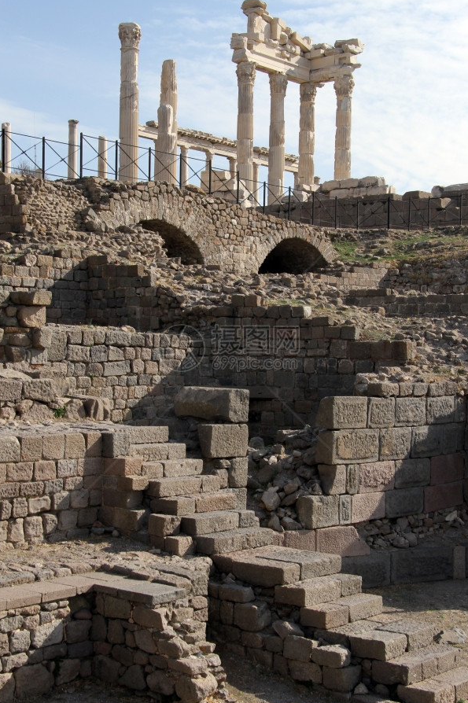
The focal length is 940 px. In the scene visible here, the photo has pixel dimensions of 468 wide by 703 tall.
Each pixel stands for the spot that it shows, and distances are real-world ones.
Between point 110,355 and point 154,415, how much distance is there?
3.58 feet

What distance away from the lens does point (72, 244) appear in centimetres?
1835

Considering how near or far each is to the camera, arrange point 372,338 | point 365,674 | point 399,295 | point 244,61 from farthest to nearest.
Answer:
1. point 244,61
2. point 399,295
3. point 372,338
4. point 365,674

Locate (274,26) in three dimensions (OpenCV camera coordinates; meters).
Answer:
(1.49, -11.84, 34.16)

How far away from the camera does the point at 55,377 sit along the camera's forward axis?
1094 centimetres

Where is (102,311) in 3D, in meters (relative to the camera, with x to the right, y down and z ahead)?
(-2.35, -0.71, 16.78)

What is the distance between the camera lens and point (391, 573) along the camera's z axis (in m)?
11.4

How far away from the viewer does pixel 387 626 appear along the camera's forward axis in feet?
26.9

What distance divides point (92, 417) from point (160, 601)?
369 cm

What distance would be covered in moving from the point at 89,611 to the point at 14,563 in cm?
77

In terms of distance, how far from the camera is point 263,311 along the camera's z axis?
1461cm

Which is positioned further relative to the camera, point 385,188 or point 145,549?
point 385,188

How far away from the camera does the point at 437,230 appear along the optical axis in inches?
1144

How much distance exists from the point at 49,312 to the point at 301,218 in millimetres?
17067

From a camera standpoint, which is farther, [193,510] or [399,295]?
[399,295]

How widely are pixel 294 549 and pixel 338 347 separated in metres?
4.79

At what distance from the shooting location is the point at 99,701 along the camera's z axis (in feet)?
24.3

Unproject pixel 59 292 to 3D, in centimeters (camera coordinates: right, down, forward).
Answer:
(-310, -104, 1668)

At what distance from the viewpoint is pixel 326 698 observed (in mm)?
7721

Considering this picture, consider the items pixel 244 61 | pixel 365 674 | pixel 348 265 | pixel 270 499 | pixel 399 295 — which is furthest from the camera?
pixel 244 61

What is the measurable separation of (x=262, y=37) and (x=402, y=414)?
24857 millimetres

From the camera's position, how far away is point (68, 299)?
16.8 meters

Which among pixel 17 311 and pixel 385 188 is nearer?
pixel 17 311
